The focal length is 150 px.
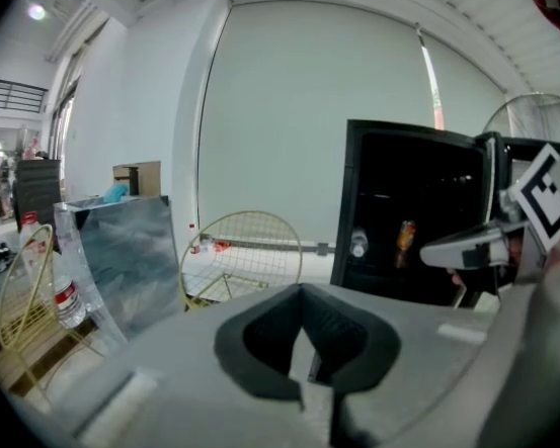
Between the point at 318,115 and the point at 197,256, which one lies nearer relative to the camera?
the point at 318,115

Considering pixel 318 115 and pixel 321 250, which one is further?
pixel 321 250

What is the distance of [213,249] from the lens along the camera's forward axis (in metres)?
1.032

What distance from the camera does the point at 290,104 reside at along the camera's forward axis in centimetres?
76.1

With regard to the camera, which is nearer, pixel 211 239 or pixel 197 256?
pixel 197 256

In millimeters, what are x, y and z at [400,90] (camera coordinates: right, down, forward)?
(800, -900, 622)

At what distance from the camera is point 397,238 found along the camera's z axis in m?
0.502

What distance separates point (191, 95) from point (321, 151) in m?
0.916

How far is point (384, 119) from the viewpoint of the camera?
70.4 cm

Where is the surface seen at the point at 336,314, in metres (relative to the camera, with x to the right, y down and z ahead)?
(0.029, 0.049, 0.073)

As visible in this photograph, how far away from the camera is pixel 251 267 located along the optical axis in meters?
0.885

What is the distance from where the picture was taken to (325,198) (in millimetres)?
883

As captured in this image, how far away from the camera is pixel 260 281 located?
860mm

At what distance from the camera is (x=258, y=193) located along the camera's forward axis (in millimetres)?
926

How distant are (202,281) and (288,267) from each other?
577 millimetres

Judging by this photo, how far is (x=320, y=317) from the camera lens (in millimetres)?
87

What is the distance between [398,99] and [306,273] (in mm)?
1278

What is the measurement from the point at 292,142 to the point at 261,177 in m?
0.280

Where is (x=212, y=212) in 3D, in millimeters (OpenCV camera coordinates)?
(-458, -70, 996)

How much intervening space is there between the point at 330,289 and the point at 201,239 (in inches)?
45.01

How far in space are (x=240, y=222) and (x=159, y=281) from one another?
1.935ft
